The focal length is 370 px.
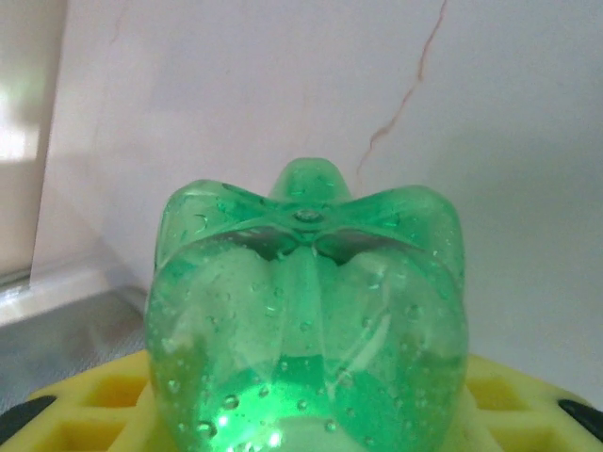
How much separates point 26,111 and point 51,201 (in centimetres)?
10.0

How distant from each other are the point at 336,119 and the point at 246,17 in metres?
0.06

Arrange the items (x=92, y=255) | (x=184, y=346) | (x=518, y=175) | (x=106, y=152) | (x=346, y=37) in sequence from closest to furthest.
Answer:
(x=184, y=346)
(x=518, y=175)
(x=346, y=37)
(x=106, y=152)
(x=92, y=255)

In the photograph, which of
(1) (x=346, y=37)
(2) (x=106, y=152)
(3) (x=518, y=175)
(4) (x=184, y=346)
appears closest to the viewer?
(4) (x=184, y=346)

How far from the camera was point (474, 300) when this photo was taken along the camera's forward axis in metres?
0.12

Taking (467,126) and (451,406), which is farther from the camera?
(467,126)

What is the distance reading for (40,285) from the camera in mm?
564

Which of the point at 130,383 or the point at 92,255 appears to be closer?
the point at 130,383

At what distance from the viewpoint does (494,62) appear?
102mm

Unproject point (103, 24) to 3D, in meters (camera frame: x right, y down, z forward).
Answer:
(-0.127, -0.131, 0.237)

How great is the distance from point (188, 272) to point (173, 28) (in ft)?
0.59

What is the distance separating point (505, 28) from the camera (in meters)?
0.10

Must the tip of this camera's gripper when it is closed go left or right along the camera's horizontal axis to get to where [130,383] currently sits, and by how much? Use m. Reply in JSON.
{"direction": "left", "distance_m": 0.034}

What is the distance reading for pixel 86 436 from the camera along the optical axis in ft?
0.20

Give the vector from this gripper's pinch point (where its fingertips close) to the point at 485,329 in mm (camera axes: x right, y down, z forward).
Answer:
(61, 1, 30)

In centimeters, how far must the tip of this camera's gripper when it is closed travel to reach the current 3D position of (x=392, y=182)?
7.0

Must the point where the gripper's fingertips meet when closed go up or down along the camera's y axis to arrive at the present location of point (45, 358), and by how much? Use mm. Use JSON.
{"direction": "down", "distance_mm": 49}

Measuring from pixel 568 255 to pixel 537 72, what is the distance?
51 millimetres

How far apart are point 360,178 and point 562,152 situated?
0.06 m

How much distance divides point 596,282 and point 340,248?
85 millimetres

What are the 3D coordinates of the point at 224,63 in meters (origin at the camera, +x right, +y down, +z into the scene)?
(-0.035, -0.076, 0.172)

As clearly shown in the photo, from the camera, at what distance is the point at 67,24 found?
0.27m

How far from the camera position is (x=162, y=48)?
20.1 cm

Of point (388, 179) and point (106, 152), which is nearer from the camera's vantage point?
point (388, 179)

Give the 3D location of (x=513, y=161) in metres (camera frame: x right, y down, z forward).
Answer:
(0.061, -0.019, 0.105)

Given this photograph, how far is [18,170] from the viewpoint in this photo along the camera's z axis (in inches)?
16.69

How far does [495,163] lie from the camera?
10.9cm
